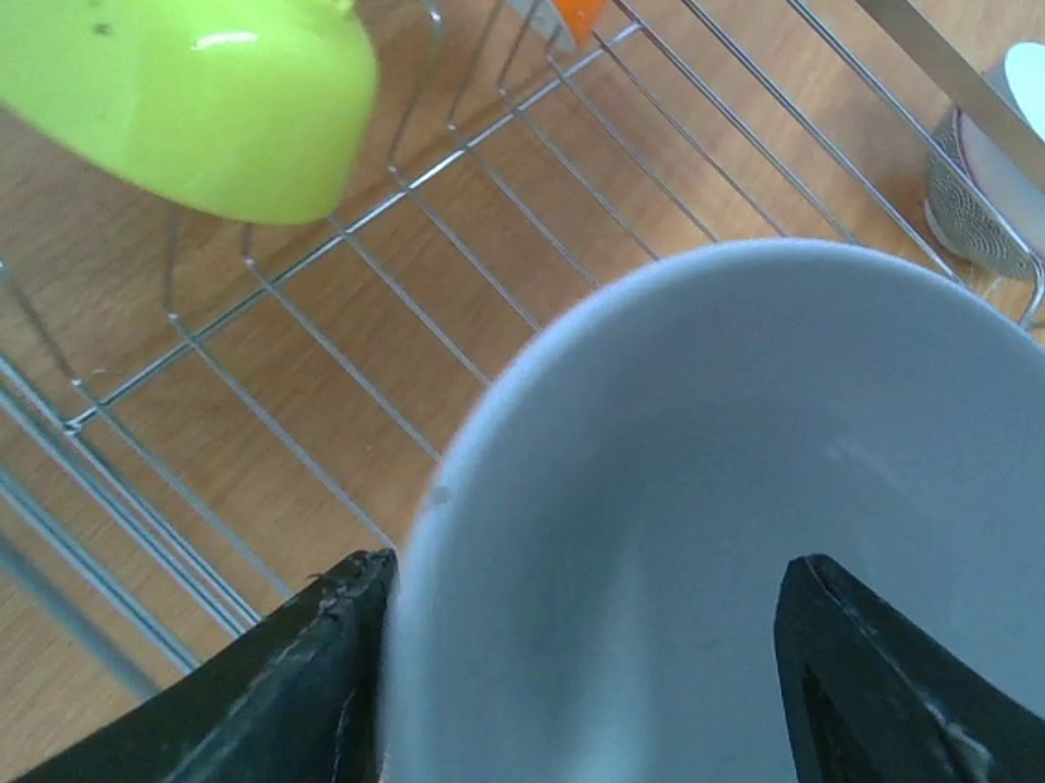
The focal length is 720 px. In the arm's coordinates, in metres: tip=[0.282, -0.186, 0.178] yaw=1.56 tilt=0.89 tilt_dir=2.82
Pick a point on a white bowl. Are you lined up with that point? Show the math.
White bowl: at (756, 406)
Where the gripper would land, going straight down: (415, 612)
Gap right in the image ≈ 0.034 m
Gap up in the image ≈ 0.031 m
Image right, in the arm's axes = (cos(yaw), sin(yaw)) = (cos(1.56), sin(1.56)) = (0.011, 1.000)
Image up, in the arm's axes = (-sin(yaw), cos(yaw)) = (-1.000, 0.011)
Move = gap right × image right + gap up × image up = 0.034 × (0.011, 1.000) + 0.031 × (-1.000, 0.011) = (-0.031, 0.034) m
Goal = tip + move = (0.282, -0.186) + (-0.031, 0.034) = (0.251, -0.152) m
Distance to move = √((-0.031)² + 0.034²) = 0.046 m
Lined up (within 0.02 m)? 0.046 ≥ 0.02, so no
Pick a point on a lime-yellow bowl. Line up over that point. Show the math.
Lime-yellow bowl: at (187, 43)
Where the gripper would land, going straight down: (415, 612)
Gap right in the image ≈ -0.077 m
Gap up in the image ≈ 0.115 m
Image right, in the arm's axes = (cos(yaw), sin(yaw)) = (cos(1.56), sin(1.56)) = (0.011, 1.000)
Image up, in the arm's axes = (-sin(yaw), cos(yaw)) = (-1.000, 0.011)
Move = gap right × image right + gap up × image up = -0.077 × (0.011, 1.000) + 0.115 × (-1.000, 0.011) = (-0.116, -0.076) m
Goal = tip + move = (0.282, -0.186) + (-0.116, -0.076) = (0.166, -0.262) m
Distance to move = √((-0.116)² + (-0.076)²) = 0.139 m
Lined up before moving (within 0.02 m)? 0.139 ≥ 0.02, so no
